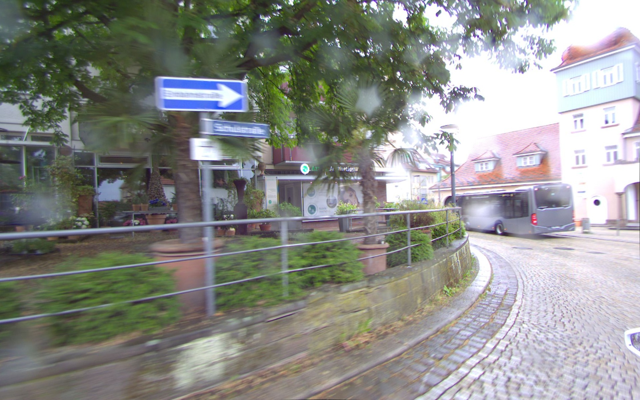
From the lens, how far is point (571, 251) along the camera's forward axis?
13.2 meters

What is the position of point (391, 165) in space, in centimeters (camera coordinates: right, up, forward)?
(116, 59, 547)

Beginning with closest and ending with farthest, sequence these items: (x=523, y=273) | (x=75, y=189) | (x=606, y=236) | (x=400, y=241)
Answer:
(x=400, y=241)
(x=523, y=273)
(x=75, y=189)
(x=606, y=236)

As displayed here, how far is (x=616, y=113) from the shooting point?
2634 cm

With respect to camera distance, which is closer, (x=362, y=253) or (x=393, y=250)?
(x=362, y=253)

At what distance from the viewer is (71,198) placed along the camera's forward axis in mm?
10618

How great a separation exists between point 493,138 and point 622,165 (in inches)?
686

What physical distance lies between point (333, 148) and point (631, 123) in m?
32.7

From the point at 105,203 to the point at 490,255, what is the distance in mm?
13729

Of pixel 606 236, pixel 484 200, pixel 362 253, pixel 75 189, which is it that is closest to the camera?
pixel 362 253

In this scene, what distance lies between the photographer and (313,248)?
3.89m

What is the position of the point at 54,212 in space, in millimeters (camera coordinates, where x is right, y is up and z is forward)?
(-8759, -326, 10744)

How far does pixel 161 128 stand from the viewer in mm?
7134

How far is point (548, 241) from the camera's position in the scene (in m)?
17.2

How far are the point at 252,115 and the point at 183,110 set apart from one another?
77cm

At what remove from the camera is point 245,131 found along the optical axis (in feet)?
11.1

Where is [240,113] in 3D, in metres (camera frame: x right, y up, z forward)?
(-0.82, 0.86, 3.30)

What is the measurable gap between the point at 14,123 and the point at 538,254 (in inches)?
728

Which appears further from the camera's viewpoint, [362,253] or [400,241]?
[400,241]

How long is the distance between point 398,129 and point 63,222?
951 centimetres

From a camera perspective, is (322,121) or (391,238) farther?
(391,238)

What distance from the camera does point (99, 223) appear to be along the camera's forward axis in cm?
1197

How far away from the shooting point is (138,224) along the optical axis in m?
11.9
